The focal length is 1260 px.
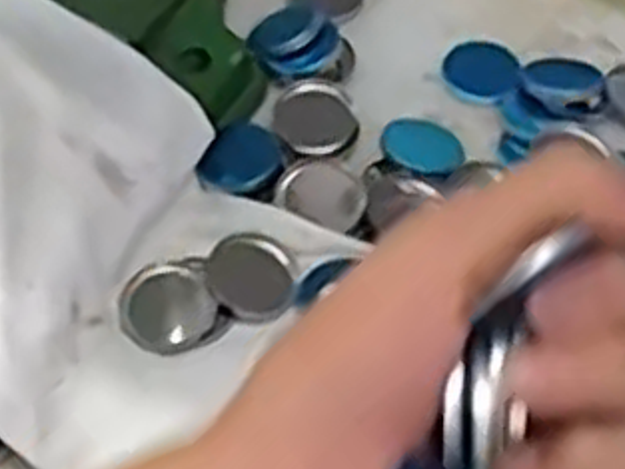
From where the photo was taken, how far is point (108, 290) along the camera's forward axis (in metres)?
0.43

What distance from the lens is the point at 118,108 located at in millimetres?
431

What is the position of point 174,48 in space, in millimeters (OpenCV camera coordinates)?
(-52, -71, 477)

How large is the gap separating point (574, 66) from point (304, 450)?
282 mm

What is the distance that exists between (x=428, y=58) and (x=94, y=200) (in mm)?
156

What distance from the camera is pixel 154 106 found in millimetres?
436

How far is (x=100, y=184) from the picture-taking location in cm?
41.7

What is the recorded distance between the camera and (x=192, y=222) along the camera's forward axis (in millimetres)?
446

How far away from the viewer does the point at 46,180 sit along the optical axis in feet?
1.35

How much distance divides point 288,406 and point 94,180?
17.7 cm

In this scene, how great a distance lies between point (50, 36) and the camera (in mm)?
437

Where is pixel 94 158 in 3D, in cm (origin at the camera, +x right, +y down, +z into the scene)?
(-7.2, -2.5, 41.8)

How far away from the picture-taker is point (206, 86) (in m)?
0.47

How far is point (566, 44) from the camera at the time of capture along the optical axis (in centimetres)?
50.5

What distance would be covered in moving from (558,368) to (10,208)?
0.674 ft

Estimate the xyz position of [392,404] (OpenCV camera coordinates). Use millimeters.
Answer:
(16, 34, 260)
